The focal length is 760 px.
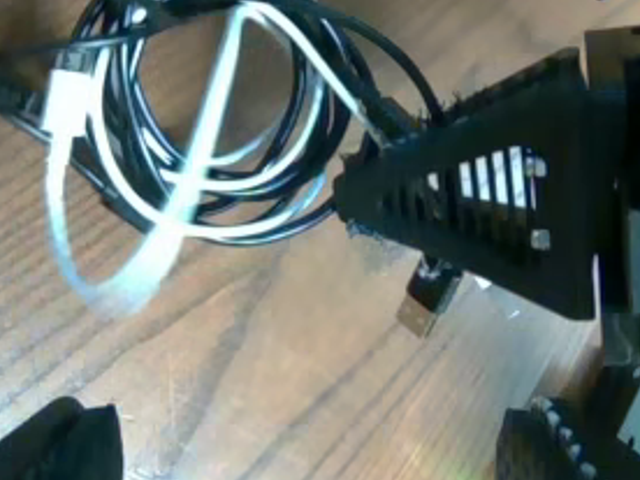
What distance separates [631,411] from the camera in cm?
43.5

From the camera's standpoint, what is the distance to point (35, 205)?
0.742ft

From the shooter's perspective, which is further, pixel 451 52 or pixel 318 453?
pixel 451 52

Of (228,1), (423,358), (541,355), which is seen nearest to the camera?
(228,1)

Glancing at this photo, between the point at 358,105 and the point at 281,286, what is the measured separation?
0.314 feet

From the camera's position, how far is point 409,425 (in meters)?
0.344

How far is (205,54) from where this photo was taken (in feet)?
0.885

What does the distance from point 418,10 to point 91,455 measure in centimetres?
31.6

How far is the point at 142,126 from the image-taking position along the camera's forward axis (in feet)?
0.721

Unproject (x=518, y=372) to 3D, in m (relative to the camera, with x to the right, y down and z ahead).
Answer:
(0.105, 0.069, 0.407)

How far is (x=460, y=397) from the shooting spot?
0.371m

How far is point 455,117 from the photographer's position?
0.205 meters

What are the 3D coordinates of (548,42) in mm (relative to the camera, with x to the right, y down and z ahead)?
(136, -118, 441)

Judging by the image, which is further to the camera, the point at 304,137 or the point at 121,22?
the point at 304,137

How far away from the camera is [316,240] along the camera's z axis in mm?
306

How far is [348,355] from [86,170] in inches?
5.52

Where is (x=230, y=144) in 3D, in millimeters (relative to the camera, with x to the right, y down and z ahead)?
(-33, -36, 278)

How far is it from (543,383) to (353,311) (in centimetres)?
15.8

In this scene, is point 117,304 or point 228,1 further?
point 117,304

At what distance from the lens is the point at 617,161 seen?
179 millimetres

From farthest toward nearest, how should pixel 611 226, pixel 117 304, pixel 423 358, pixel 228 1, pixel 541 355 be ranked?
1. pixel 541 355
2. pixel 423 358
3. pixel 117 304
4. pixel 228 1
5. pixel 611 226

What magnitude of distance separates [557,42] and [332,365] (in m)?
0.258

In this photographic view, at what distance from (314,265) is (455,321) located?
0.097 metres
